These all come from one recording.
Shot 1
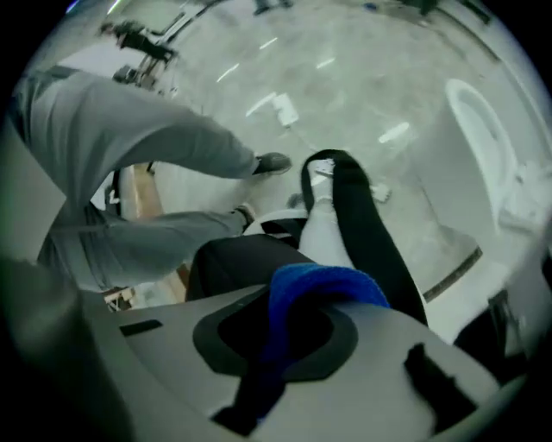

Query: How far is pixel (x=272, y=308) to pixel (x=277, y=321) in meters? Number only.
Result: 0.014
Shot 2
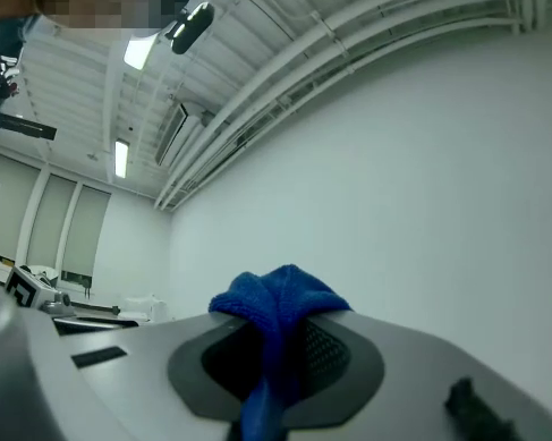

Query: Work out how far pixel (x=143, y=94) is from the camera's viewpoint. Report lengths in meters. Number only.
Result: 1.139
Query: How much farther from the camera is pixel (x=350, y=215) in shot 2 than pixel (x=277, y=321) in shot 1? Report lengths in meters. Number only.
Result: 0.690
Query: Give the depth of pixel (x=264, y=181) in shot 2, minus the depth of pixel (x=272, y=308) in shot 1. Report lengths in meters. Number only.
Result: 1.221
